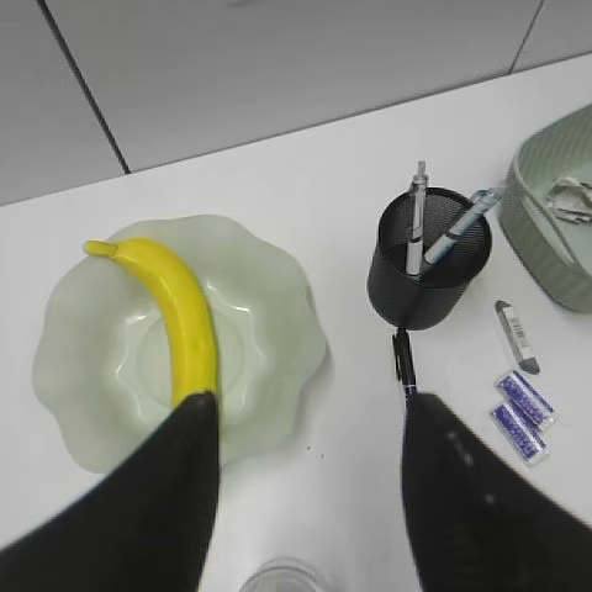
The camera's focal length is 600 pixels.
lateral correction for the banana at (x=143, y=258) - 128 mm to the left
the banana at (x=143, y=258) depth along approach from fingertips - 359 mm
